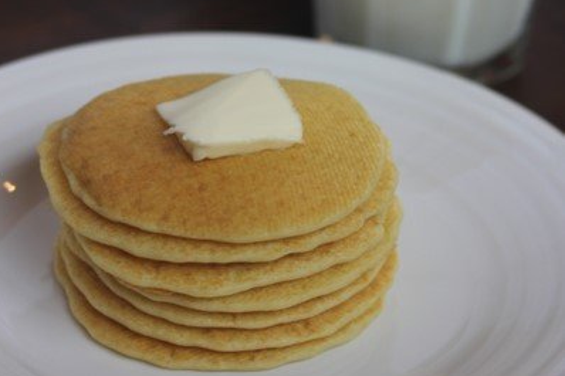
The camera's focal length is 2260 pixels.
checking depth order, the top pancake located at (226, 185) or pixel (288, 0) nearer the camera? The top pancake located at (226, 185)
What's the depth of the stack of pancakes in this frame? Roughly 62.1cm
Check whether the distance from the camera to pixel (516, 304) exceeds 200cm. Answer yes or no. No
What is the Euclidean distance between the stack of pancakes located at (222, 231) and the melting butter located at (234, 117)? Roughly 4.1cm
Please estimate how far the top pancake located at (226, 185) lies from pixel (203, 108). Roughly 2.8cm
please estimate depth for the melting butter Roughly 64.8cm
